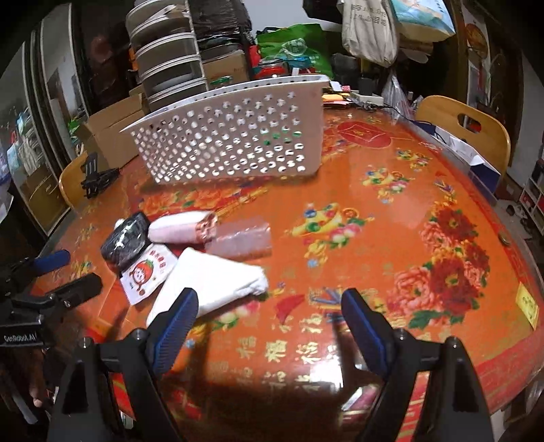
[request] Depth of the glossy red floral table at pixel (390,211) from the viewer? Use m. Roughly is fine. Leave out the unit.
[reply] 0.20
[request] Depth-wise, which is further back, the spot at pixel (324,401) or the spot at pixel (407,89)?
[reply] spot at pixel (407,89)
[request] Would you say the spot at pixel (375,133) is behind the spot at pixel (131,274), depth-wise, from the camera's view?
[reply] Yes
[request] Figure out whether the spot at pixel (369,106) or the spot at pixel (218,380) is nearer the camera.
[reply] spot at pixel (218,380)
